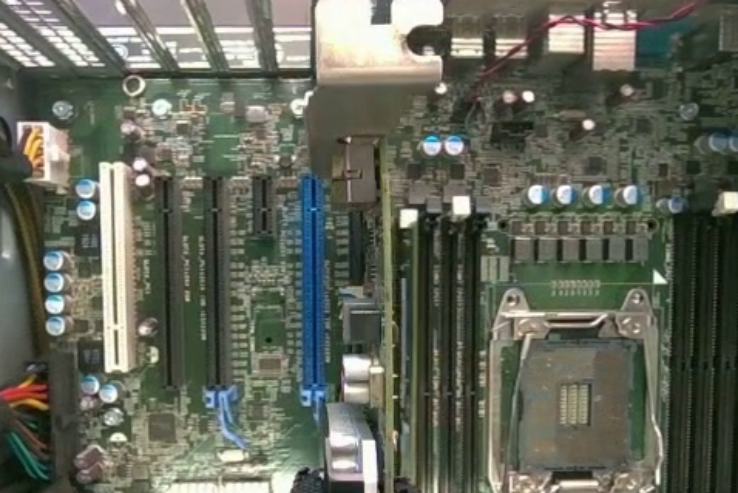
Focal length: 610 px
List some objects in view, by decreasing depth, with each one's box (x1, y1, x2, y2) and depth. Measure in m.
- black PCIe slot: [204, 178, 232, 388], 0.258 m
- blue PCIe slot: [300, 175, 326, 416], 0.256 m
- black RAM slot: [252, 175, 276, 238], 0.253 m
- black PCIe slot: [154, 178, 185, 388], 0.251 m
- white PCI slot: [99, 162, 136, 372], 0.248 m

